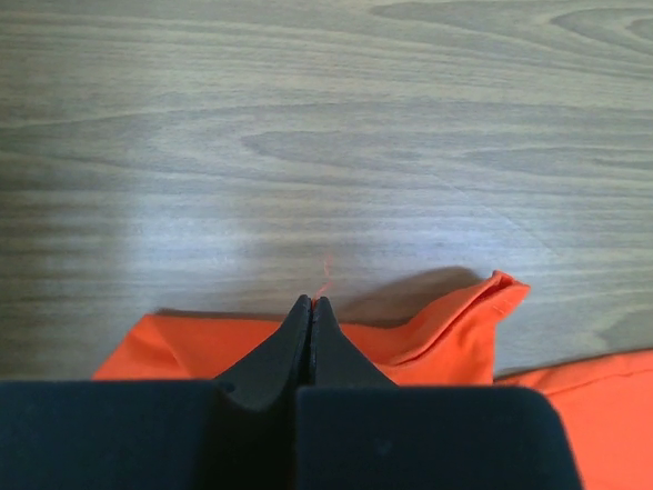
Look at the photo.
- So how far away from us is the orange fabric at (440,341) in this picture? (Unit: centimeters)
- 21.4 cm
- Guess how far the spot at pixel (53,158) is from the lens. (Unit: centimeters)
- 20.2 cm
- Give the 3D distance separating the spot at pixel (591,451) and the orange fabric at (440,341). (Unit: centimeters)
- 11.9 cm
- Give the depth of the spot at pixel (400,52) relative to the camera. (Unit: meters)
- 0.220 m
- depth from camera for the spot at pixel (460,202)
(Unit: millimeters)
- 226 mm
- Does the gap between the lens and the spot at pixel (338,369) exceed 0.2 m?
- No
